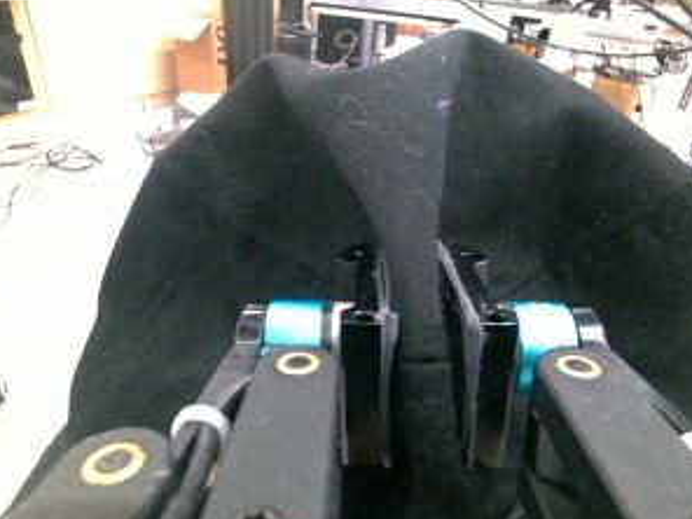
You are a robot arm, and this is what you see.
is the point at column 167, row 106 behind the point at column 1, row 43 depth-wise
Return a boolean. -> true
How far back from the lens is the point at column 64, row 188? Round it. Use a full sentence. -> The image puts the point at column 64, row 188 at a depth of 210 cm.
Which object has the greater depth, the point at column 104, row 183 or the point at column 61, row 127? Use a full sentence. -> Comparing the point at column 104, row 183 with the point at column 61, row 127, the object at greater depth is the point at column 61, row 127.
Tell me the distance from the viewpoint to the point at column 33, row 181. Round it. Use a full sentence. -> The estimated depth of the point at column 33, row 181 from the camera is 213 cm.
